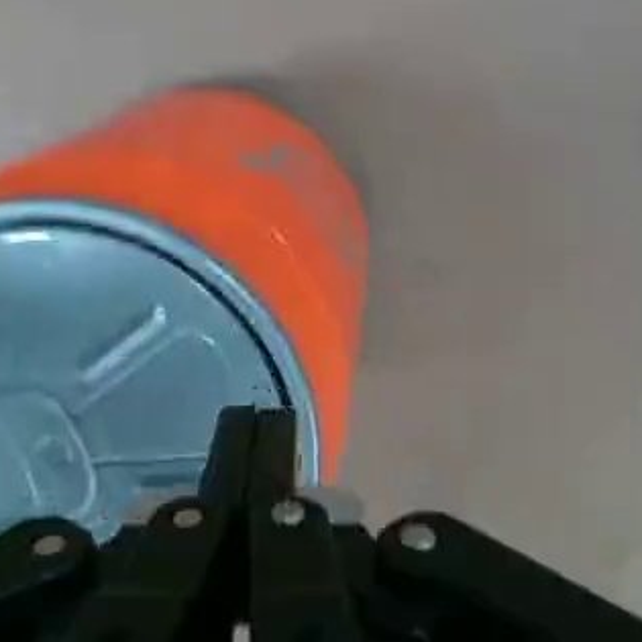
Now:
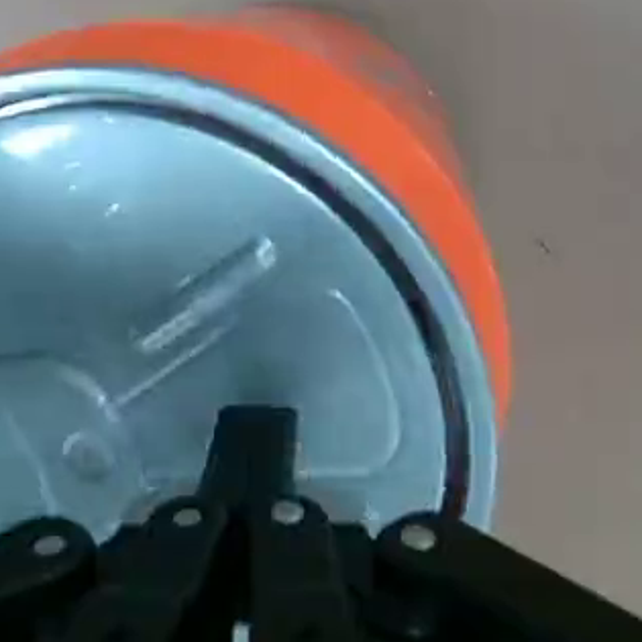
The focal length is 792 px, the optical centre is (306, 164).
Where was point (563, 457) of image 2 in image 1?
[457, 434]
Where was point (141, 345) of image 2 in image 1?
[87, 377]
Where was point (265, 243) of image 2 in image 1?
[159, 307]
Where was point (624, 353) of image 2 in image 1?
[498, 348]
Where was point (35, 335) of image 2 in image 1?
[11, 369]
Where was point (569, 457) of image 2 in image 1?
[461, 434]
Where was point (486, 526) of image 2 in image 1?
[311, 478]
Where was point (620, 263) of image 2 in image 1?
[489, 277]
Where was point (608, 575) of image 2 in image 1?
[501, 528]
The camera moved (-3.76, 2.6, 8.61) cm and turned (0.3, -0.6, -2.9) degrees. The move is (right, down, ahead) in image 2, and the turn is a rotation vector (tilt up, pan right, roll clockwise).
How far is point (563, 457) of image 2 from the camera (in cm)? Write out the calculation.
Same point in image 1: (457, 434)
Lens distortion: small
Without the rotation = (457, 434) rotated by (-0.3, 0.6, 2.9) degrees = (452, 447)
Disparity in x = 452 - 563 = -111 px
Pixels from centre = 452 - 306 = 146 px
Depth = (focal length * move right - pixels from centre * move ahead) / disparity = (792 * (-3.76) - 146 * 8.61) / (-111) = (-2977.92 - 1257.06) / (-111) = -4234.98 / (-111) = 38.2 cm
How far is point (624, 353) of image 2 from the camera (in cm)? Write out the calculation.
Same point in image 1: (498, 348)
Lens distortion: small
Without the rotation = (498, 348) rotated by (-0.3, 0.6, 2.9) degrees = (497, 363)
Disparity in x = 497 - 624 = -127 px
Pixels from centre = 497 - 306 = 191 px
Depth = (focal length * move right - pixels from centre * move ahead) / disparity = (792 * (-3.76) - 191 * 8.61) / (-127) = (-2977.92 - 1644.51) / (-127) = -4622.43 / (-127) = 36.4 cm
